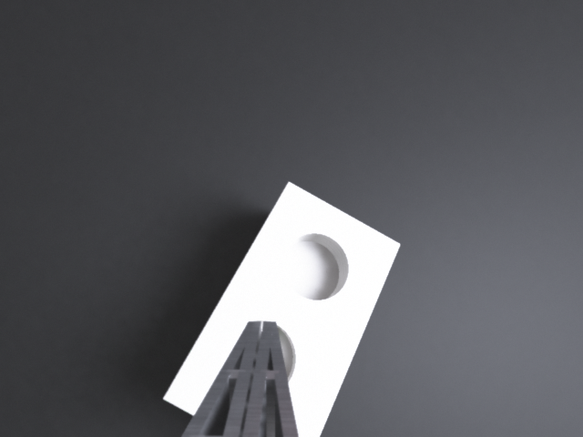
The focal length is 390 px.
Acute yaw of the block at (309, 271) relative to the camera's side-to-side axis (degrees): 63
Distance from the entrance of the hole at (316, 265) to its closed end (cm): 1.7
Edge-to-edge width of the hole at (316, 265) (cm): 3.5
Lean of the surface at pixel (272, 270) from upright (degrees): 90
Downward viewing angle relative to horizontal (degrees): 70
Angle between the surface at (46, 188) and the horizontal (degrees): 0
